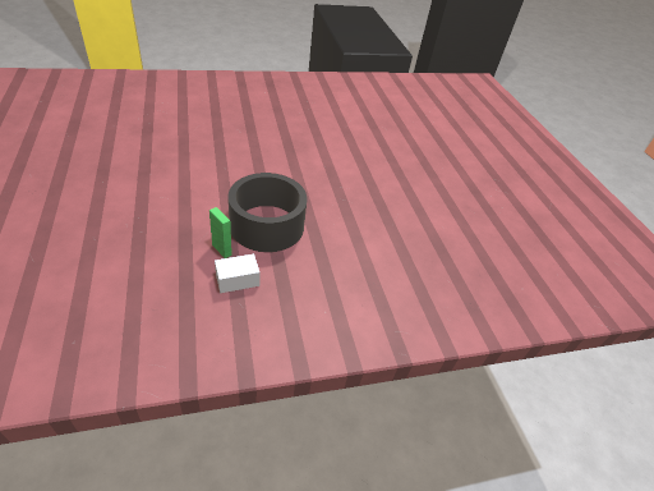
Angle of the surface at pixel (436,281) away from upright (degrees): 90
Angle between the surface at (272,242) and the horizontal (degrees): 90
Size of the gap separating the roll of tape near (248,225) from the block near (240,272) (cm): 3
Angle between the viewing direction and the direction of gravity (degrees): 45
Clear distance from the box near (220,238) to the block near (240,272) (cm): 2
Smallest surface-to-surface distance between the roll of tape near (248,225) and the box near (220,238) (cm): 2
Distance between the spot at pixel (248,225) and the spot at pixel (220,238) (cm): 3
